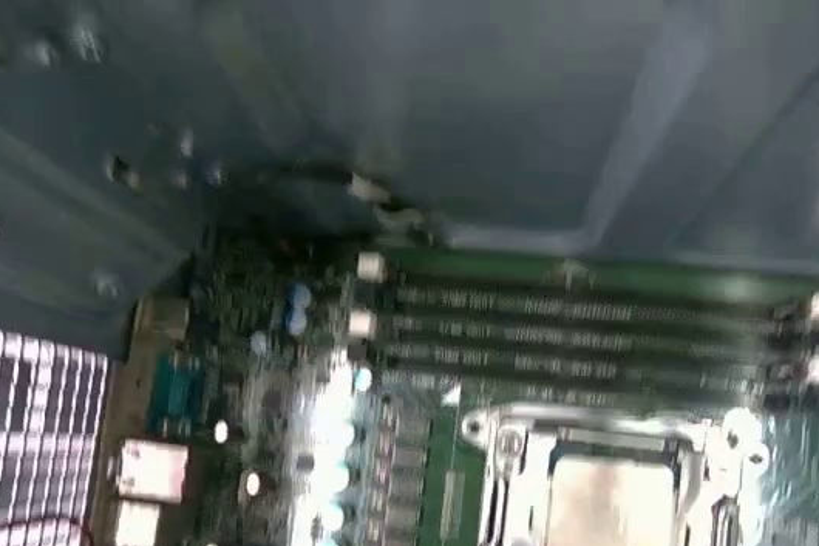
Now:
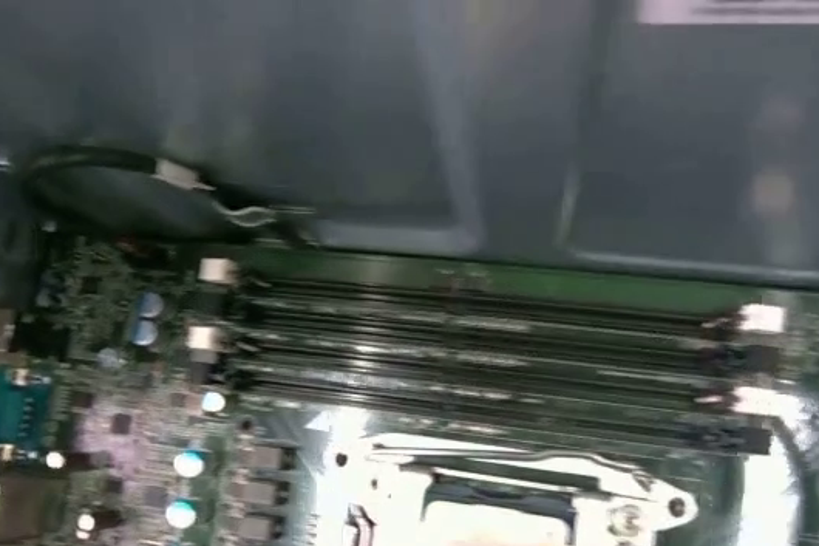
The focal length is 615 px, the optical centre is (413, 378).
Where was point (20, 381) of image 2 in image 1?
[175, 363]
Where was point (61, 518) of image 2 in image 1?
[218, 484]
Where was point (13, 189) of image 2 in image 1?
[211, 196]
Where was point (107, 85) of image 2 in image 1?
[357, 118]
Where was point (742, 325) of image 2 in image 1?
[808, 313]
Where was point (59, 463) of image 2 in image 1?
[224, 434]
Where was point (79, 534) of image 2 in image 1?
[239, 497]
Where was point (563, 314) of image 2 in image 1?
[659, 303]
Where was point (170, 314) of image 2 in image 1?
[314, 305]
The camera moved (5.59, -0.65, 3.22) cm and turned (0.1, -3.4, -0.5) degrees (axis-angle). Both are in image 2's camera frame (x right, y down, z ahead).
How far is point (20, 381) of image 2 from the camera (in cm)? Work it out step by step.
Same point in image 1: (175, 363)
Lens distortion: small
With the camera's turn undone = (175, 363) rotated by (-0.1, 3.4, 0.5) degrees = (216, 362)
Shift in x = 216 - 20 = 196 px
Pixels from centre = 216 - 413 = -197 px
Depth = (focal length * move right - pixels from centre * move ahead) / shift = (615 * 5.59 - (-197) * 3.22) / 196 = (3437.85 - (-634.34)) / 196 = 4072.19 / 196 = 20.8 cm
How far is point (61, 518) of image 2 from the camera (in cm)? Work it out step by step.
Same point in image 1: (218, 484)
Lens distortion: small
With the camera's turn undone = (218, 484) rotated by (-0.1, 3.4, 0.5) degrees = (257, 482)
Shift in x = 257 - 61 = 196 px
Pixels from centre = 257 - 413 = -156 px
Depth = (focal length * move right - pixels from centre * move ahead) / shift = (615 * 5.59 - (-156) * 3.22) / 196 = (3437.85 - (-502.32)) / 196 = 3940.17 / 196 = 20.1 cm
